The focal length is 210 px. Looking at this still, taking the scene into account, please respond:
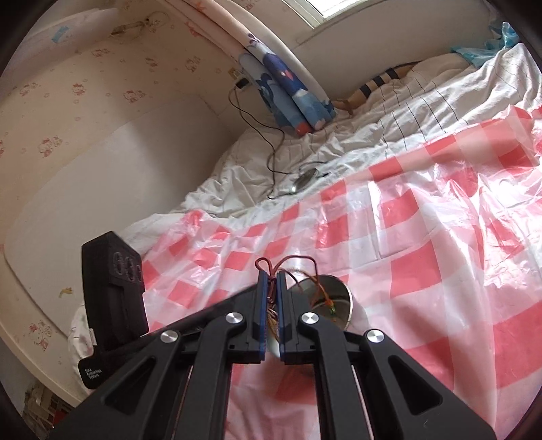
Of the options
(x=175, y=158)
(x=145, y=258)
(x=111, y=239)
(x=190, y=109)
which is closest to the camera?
(x=111, y=239)

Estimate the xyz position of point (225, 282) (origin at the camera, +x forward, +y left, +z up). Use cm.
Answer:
(39.7, 9.3, -11.0)

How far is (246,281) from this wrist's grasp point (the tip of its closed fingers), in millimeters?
250

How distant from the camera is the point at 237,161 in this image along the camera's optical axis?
78.2 centimetres

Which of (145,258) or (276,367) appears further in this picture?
(145,258)

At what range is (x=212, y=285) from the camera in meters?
0.43

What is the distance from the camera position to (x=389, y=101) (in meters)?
0.51

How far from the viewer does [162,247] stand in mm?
446

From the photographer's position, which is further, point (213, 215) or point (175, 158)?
point (175, 158)

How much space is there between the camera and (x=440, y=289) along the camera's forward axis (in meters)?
0.13

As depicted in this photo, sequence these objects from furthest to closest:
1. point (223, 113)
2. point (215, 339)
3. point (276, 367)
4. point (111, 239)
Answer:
1. point (223, 113)
2. point (276, 367)
3. point (111, 239)
4. point (215, 339)

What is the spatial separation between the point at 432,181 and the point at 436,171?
23mm

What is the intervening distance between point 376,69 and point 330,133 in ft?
1.36

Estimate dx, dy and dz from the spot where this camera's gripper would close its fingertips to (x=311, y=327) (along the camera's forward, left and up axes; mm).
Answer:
(-58, -14, -1)

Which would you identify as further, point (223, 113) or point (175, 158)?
point (223, 113)

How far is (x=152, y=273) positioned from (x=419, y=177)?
548 mm

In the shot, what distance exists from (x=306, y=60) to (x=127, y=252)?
3.235 feet

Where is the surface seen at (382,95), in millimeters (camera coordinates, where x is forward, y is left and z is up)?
(559, -393, 472)

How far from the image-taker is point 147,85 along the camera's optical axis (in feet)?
2.67

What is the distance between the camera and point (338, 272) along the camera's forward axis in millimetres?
259

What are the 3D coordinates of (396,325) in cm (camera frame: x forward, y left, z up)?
(15.2, -11.4, -9.0)

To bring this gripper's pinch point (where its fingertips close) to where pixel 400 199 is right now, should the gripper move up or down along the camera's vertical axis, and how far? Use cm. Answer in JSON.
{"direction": "up", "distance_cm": 7.7}

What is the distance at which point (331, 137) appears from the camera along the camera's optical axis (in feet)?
2.17

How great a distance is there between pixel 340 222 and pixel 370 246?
0.08 metres

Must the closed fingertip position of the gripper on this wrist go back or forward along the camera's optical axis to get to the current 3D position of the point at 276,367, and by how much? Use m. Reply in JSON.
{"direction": "forward", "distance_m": 0.069}

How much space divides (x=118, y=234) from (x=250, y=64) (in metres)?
0.85

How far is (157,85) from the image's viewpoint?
865mm
